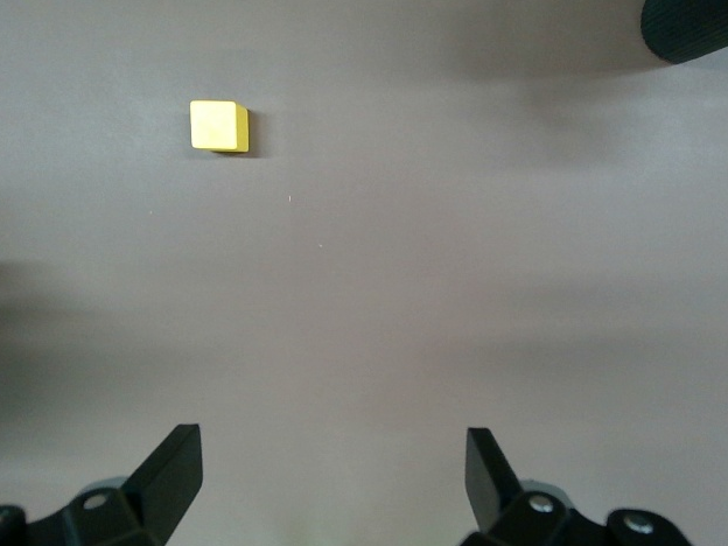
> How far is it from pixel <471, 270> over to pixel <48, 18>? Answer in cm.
Close to 57.3 cm.
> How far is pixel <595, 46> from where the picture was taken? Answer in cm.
I'd estimate 50.7 cm.
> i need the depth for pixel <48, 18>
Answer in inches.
I'd estimate 20.3 in.
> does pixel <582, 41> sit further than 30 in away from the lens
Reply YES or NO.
NO
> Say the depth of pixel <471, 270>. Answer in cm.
Around 55.9 cm.
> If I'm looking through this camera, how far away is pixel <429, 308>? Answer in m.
Looks like 0.569 m.
